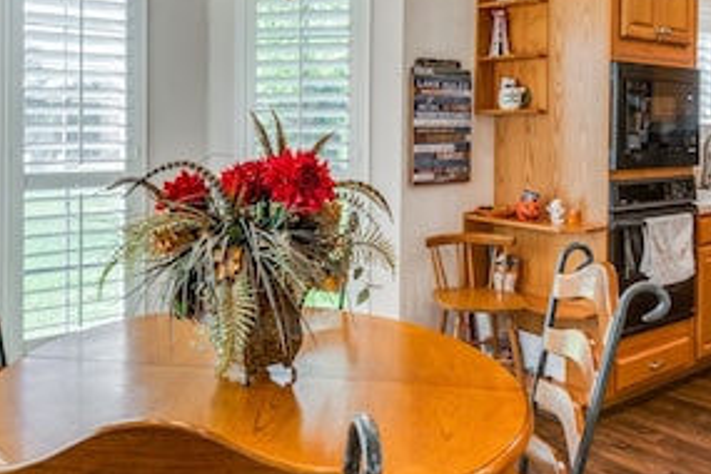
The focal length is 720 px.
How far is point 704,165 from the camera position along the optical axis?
17.3ft

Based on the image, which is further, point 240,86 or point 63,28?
point 240,86

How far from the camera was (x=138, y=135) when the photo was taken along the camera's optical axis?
3.10 metres

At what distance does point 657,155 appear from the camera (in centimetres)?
370

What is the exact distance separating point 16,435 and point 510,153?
2.98 metres

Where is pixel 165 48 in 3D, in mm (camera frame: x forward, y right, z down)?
(3142, -877, -867)

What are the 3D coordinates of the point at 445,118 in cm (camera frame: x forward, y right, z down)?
(350, 42, -58)

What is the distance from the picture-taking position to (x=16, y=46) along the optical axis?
271cm

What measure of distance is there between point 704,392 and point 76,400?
3.48 metres

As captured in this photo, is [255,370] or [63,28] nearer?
[255,370]

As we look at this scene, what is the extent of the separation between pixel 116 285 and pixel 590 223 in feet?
7.15

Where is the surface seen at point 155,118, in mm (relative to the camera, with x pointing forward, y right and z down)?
(3156, -920, -544)

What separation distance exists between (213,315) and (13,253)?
173 cm

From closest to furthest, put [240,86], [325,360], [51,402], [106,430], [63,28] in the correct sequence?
[106,430] → [51,402] → [325,360] → [63,28] → [240,86]

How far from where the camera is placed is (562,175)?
3600mm

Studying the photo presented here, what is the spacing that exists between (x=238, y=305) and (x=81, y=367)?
475mm

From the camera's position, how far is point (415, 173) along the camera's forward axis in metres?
3.40

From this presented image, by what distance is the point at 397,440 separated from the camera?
1.37 m

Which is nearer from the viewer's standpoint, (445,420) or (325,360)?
(445,420)

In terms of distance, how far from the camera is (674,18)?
371 centimetres

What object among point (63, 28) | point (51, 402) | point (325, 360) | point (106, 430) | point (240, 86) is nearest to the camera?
point (106, 430)

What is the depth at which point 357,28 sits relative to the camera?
10.7ft

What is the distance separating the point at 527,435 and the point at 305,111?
2.14 metres
